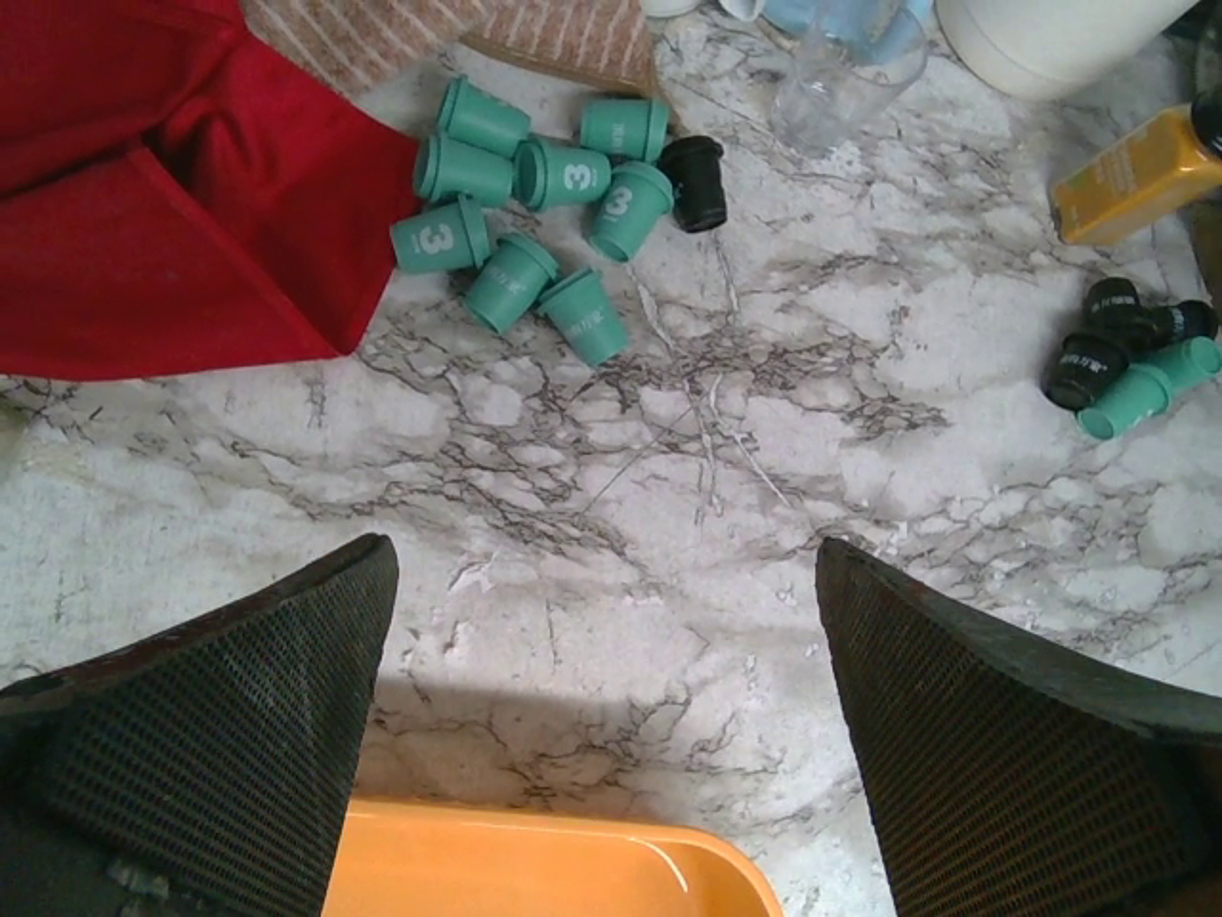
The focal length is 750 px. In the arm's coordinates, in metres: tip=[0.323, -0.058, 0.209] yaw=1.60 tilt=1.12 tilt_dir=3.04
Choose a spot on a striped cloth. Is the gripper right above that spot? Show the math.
Striped cloth: at (354, 42)
Going straight down, the gripper lands at: (487, 599)
Offset right in the image ≈ -0.075 m
Offset up in the image ≈ 0.260 m
Image right, in the arm's axes = (cos(yaw), sin(yaw)) = (cos(1.60), sin(1.60)) = (-0.029, 1.000)
Image up, in the arm's axes = (-sin(yaw), cos(yaw)) = (-1.000, -0.029)
Move = offset right × image right + offset up × image up = -0.075 × (-0.029, 1.000) + 0.260 × (-1.000, -0.029) = (-0.258, -0.083) m
New position = tip + move = (0.323, -0.058) + (-0.258, -0.083) = (0.065, -0.141) m
Length of the move = √((-0.258)² + (-0.083)²) = 0.271 m
Lined up (within 0.02 m)? 0.271 ≥ 0.02, so no
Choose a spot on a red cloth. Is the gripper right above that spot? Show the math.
Red cloth: at (205, 253)
Going straight down, the gripper lands at: (487, 599)
Offset right in the image ≈ -0.122 m
Offset up in the image ≈ 0.135 m
Image right, in the arm's axes = (cos(yaw), sin(yaw)) = (cos(1.60), sin(1.60)) = (-0.029, 1.000)
Image up, in the arm's axes = (-sin(yaw), cos(yaw)) = (-1.000, -0.029)
Move = offset right × image right + offset up × image up = -0.122 × (-0.029, 1.000) + 0.135 × (-1.000, -0.029) = (-0.131, -0.126) m
New position = tip + move = (0.323, -0.058) + (-0.131, -0.126) = (0.192, -0.184) m
Length of the move = √((-0.131)² + (-0.126)²) = 0.182 m
Lined up (within 0.02 m)? 0.182 ≥ 0.02, so no
